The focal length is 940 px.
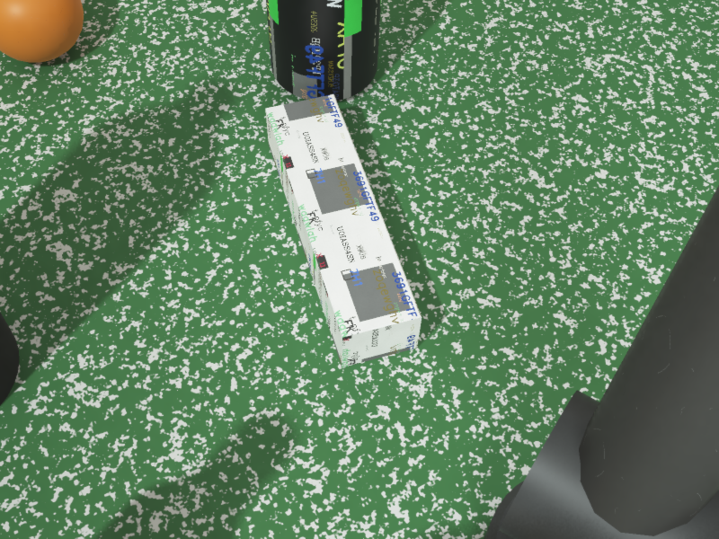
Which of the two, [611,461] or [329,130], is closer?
[611,461]

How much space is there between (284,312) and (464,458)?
13.7 centimetres

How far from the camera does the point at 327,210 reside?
559 mm

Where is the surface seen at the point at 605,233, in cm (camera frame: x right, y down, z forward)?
(15.7, -2.3, 60.1)

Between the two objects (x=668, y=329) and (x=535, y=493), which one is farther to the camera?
(x=535, y=493)

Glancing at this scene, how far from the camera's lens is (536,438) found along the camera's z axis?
1.714 feet

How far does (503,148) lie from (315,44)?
145mm

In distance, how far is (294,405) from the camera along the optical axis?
53.0 centimetres

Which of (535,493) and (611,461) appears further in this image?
(535,493)

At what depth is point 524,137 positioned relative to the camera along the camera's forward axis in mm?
644

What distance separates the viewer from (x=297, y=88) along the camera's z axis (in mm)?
645

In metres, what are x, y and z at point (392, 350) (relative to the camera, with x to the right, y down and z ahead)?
(0.019, 0.047, 0.545)

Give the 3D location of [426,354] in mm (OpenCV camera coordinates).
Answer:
(39, 50, 550)

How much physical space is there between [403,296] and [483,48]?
0.250 metres

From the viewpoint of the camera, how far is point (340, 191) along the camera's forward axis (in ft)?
1.862

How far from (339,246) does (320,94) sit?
14.5 cm

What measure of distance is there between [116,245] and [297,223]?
0.114 meters

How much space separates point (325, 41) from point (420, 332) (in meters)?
0.197

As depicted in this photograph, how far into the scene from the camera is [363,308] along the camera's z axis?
0.523 m

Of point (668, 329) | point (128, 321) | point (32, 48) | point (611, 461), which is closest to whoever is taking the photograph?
point (668, 329)

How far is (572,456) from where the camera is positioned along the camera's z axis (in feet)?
1.216

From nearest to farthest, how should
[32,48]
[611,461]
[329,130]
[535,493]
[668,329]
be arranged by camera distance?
[668,329] < [611,461] < [535,493] < [329,130] < [32,48]

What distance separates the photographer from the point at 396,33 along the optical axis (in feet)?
2.286
